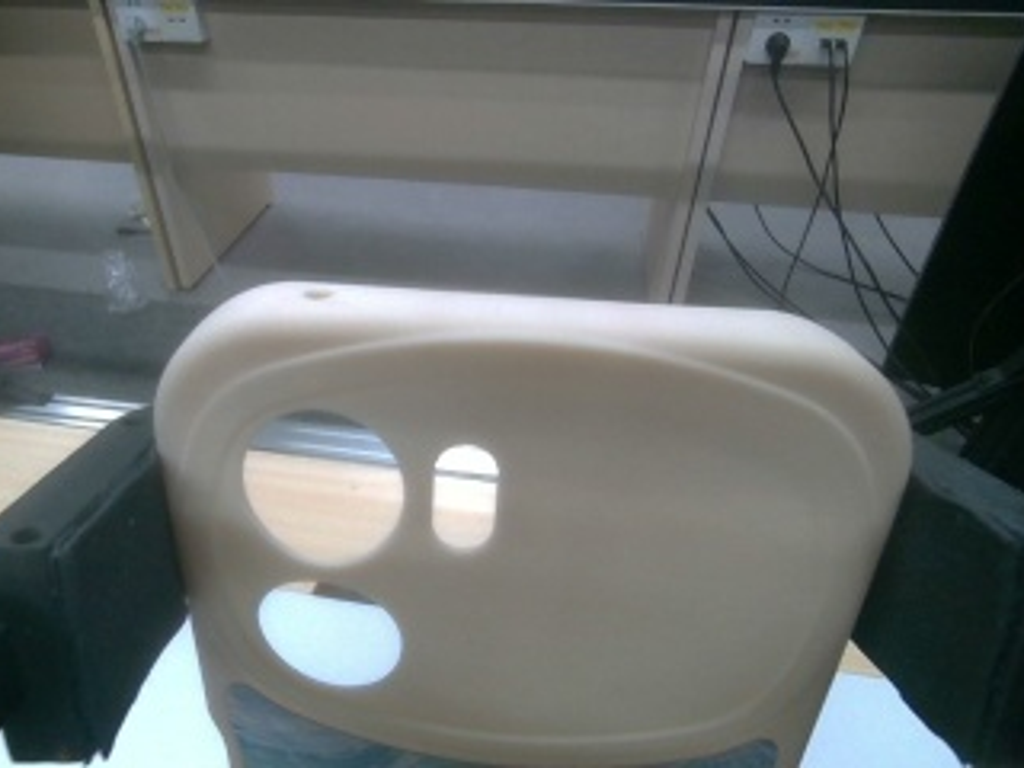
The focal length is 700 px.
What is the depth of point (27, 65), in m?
1.481
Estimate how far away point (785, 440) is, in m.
0.069
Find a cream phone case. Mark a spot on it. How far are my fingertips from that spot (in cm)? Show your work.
Where the fingertips would meet: pixel (487, 425), depth ≈ 11.2 cm
Cream phone case: pixel (539, 529), depth ≈ 7.6 cm
Forward = object depth − fingertip depth = 7.6 − 11.2 = -3.6 cm
Right of the fingertips ≈ 0.3 cm
Down from the fingertips ≈ 0.9 cm
Distance = √(forward² + right² + down²) = √((-3.6)² + 0.3² + 0.9²) = 3.7 cm
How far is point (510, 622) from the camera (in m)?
0.080
